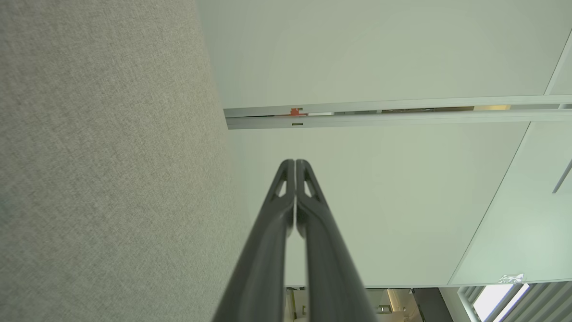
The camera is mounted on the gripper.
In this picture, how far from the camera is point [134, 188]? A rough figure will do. 0.19m
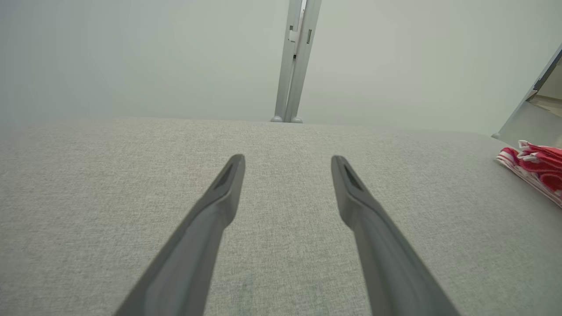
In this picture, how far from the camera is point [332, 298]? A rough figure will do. 0.15m
